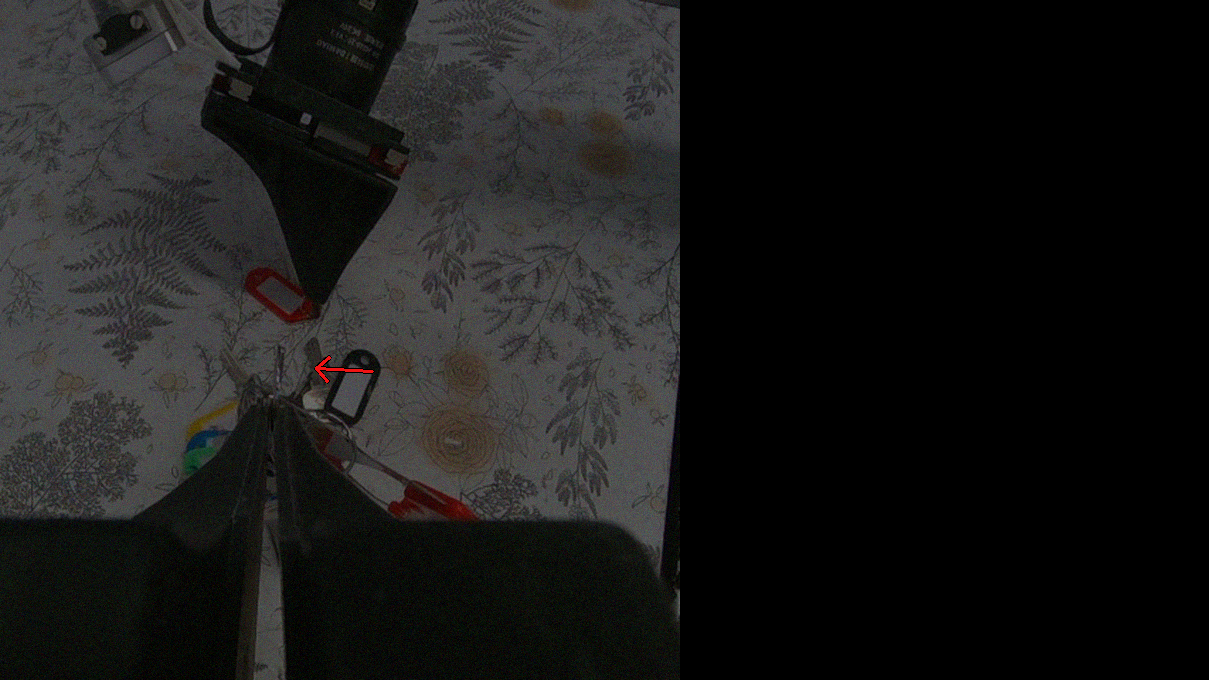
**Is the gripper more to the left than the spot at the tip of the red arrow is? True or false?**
true

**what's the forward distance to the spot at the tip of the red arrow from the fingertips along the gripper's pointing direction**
11.2cm

